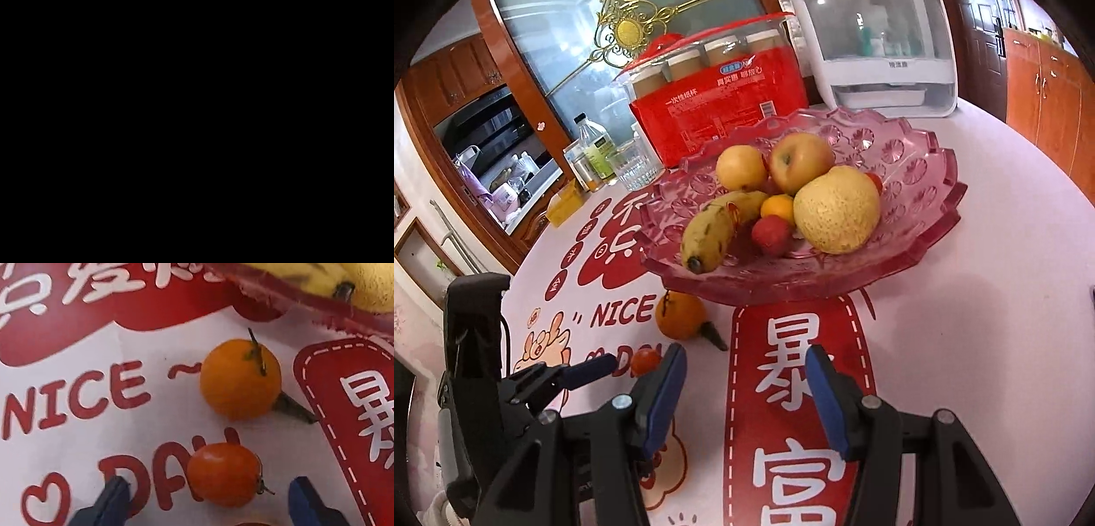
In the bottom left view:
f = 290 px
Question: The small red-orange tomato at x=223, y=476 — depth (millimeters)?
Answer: 111 mm

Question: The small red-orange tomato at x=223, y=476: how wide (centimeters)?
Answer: 3.1 cm

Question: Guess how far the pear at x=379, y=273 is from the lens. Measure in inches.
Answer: 5.9 in

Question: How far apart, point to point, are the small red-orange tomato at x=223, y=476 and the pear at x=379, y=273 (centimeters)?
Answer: 16.4 cm

